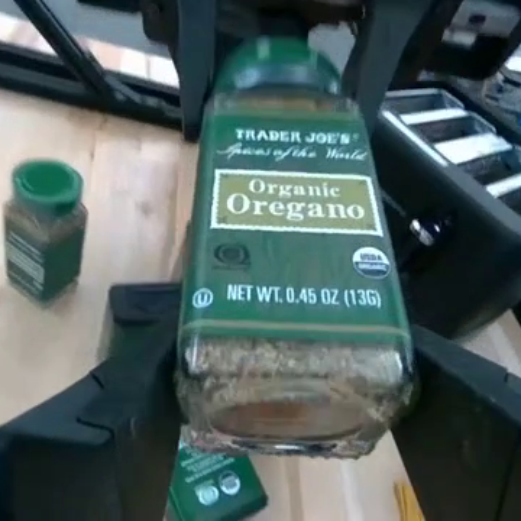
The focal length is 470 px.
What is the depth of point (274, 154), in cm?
10.4
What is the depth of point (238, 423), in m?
0.08
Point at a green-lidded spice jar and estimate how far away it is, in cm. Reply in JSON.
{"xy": [45, 212], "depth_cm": 29.8}
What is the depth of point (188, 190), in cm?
49.8
